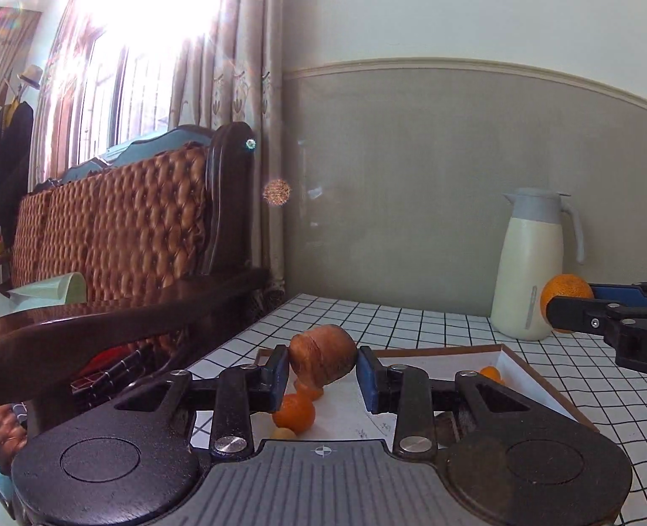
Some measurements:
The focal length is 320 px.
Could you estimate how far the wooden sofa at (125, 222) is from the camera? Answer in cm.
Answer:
Roughly 69.2 centimeters
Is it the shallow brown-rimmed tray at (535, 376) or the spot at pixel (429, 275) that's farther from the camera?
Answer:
The spot at pixel (429, 275)
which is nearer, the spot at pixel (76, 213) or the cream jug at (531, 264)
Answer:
The cream jug at (531, 264)
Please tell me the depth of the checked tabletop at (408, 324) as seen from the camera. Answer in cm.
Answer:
Roughly 57.3 centimeters
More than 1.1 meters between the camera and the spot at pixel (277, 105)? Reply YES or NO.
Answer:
NO
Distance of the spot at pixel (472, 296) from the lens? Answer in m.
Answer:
Roughly 0.634 meters
